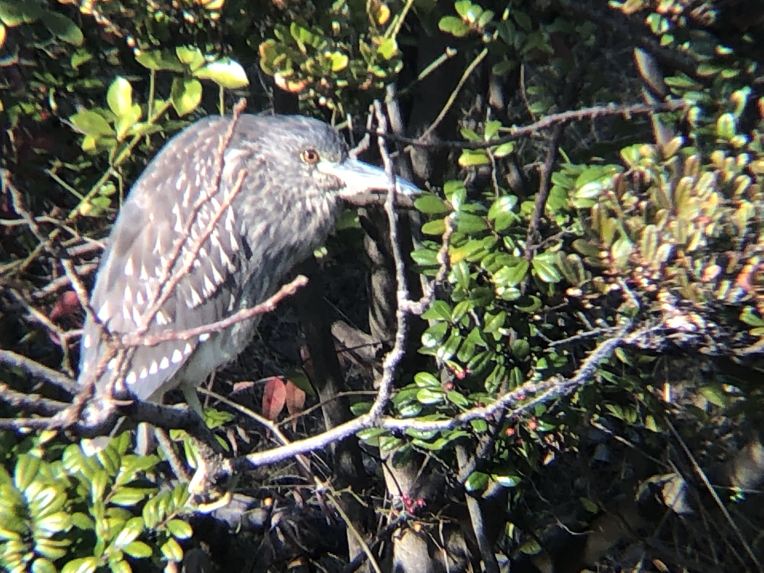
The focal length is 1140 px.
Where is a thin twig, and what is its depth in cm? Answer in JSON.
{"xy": [549, 122], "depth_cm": 139.4}
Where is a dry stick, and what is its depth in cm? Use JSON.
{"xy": [462, 419], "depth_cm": 125.1}
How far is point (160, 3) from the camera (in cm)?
149.1
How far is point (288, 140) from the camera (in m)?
1.71
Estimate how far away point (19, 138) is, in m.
1.65
